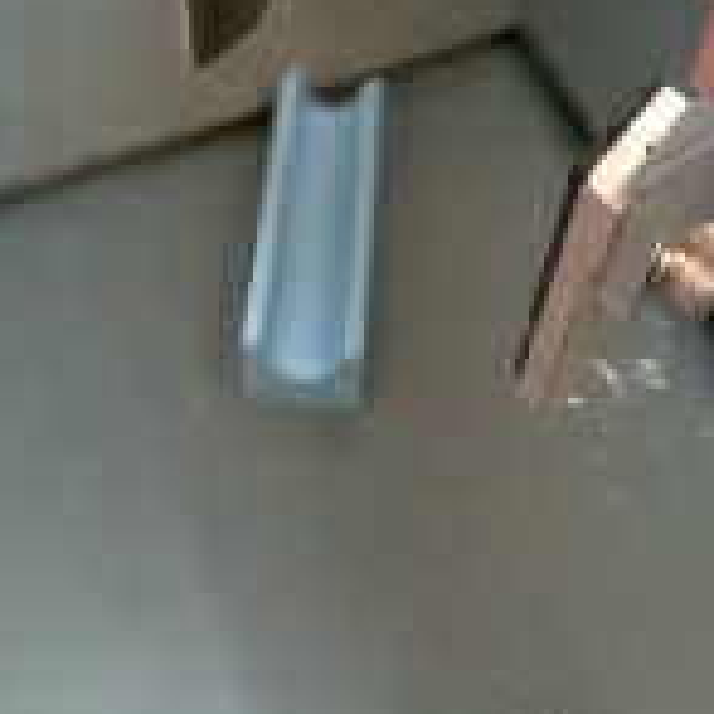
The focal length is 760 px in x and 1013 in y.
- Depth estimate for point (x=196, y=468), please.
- 9.4 inches
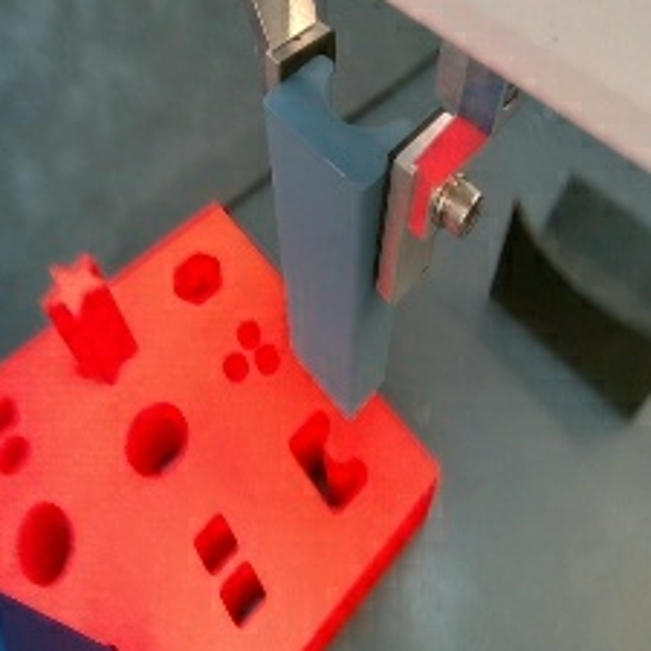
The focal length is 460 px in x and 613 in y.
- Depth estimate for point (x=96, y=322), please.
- 10.5 inches
